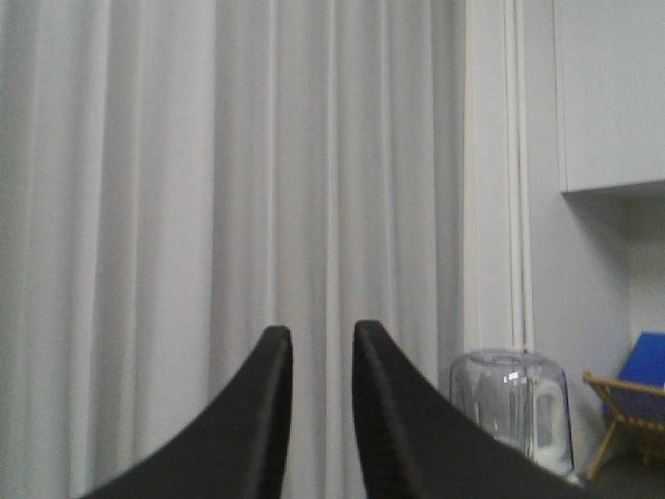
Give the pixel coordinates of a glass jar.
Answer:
(512, 404)

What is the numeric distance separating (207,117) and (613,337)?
1.299 metres

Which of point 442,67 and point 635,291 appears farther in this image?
point 635,291

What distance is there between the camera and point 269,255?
818 mm

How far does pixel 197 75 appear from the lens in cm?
75.1

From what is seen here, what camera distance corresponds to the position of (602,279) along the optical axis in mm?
1432

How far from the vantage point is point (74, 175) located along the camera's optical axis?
2.199 feet

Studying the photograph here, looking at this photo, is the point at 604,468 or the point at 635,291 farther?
the point at 635,291

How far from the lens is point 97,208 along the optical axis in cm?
67.6

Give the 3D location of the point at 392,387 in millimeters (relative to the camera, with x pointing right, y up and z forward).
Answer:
(12, -27, 87)

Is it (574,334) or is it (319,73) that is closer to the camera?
(319,73)

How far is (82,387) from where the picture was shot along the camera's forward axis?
2.140ft

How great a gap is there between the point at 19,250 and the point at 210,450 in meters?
0.676

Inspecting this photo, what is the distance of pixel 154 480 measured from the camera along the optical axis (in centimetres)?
6.2

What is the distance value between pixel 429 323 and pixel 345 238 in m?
0.255

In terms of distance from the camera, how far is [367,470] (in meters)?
0.103

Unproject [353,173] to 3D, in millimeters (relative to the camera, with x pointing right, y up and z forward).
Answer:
(63, 98, 938)

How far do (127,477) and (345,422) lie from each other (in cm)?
88.4
